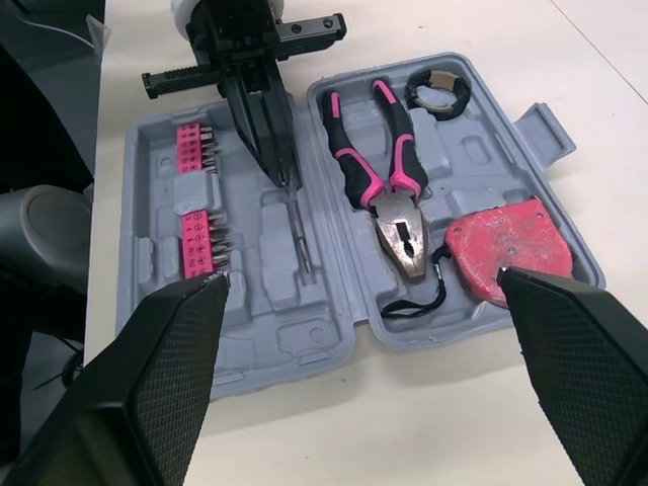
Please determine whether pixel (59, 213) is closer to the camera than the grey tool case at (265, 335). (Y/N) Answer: N
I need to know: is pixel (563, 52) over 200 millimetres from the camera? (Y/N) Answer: Y
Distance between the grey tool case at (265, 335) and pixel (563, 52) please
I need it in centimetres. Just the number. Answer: 32.9
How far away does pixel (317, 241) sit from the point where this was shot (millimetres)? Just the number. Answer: 224
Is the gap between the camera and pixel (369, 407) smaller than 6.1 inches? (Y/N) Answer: N
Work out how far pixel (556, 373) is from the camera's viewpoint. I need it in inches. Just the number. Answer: 3.1
